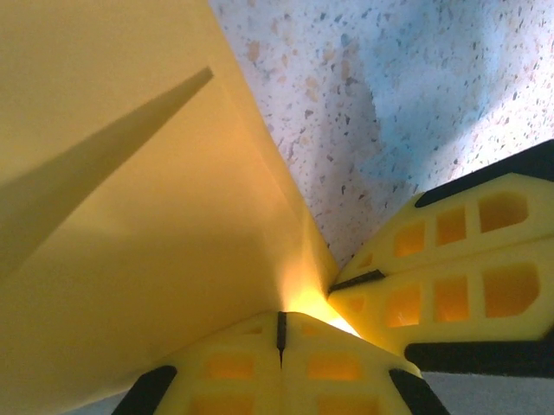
Operator: camera distance: the spot at pixel (x=428, y=175) less than the spot at pixel (x=171, y=356)?
Robot: no
Operator: So how far away from us is the spot at pixel (x=271, y=168) in this picture? Answer in mm.
Robot: 76
Operator: Work out how far the spot at pixel (x=381, y=378) is from the camera's viewpoint. Answer in mm.
Robot: 59
